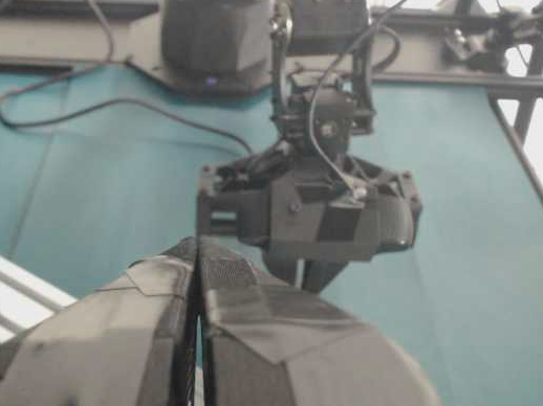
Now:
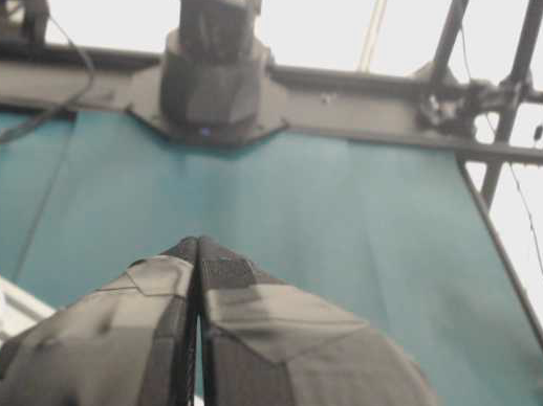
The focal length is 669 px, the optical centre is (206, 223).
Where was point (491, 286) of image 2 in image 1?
[532, 234]
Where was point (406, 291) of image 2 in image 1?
[438, 245]
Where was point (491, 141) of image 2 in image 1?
[523, 75]
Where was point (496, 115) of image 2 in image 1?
[529, 46]
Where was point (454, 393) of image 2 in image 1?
[496, 357]
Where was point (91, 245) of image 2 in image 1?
[92, 212]
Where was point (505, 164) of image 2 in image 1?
[539, 100]
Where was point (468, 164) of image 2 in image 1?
[500, 101]
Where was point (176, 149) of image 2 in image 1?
[181, 102]
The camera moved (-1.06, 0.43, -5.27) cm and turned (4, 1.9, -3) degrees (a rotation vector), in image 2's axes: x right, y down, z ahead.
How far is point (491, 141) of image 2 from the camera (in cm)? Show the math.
Same point in image 1: (523, 75)
Lens distortion: small
With the camera's turn undone = (523, 75) rotated by (-4, -1.9, 3) degrees = (499, 141)
Disparity in x = 499 - 491 = 8 px, too small to triangulate
Depth by eye ≈ 86.1 cm
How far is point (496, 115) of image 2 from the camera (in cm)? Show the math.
Same point in image 1: (529, 46)
Lens distortion: small
With the camera's turn undone = (529, 46) rotated by (-4, -1.9, 3) degrees = (505, 113)
Disparity in x = 505 - 496 = 9 px, too small to triangulate
Depth by eye ≈ 89.5 cm
